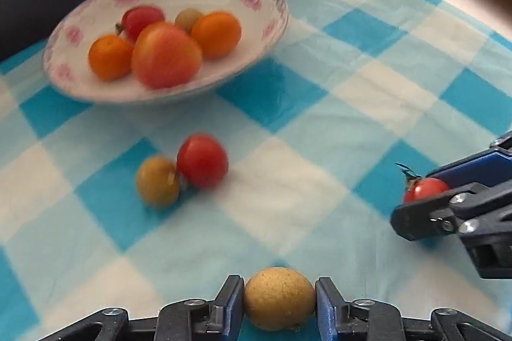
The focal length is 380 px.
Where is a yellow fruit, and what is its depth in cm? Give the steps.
Position in the image: (278, 296)
Endpoints: (279, 267), (279, 329)
Size in pixels = 329 - 267 = 62 px
Real size ~ 2.4 cm
Distance = focal length * real size / size in pixels = 380 * 2.4 / 62 = 14.7 cm
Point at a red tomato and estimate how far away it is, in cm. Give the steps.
Position in the image: (203, 162)
Endpoints: (183, 142), (222, 180)
Size in pixels = sqrt((222 - 183)**2 + (180 - 142)**2) = 54 px
Real size ~ 2.9 cm
Distance = focal length * real size / size in pixels = 380 * 2.9 / 54 = 20.4 cm
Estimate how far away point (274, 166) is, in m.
0.213
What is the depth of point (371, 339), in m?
0.084
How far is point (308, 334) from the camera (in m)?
0.163
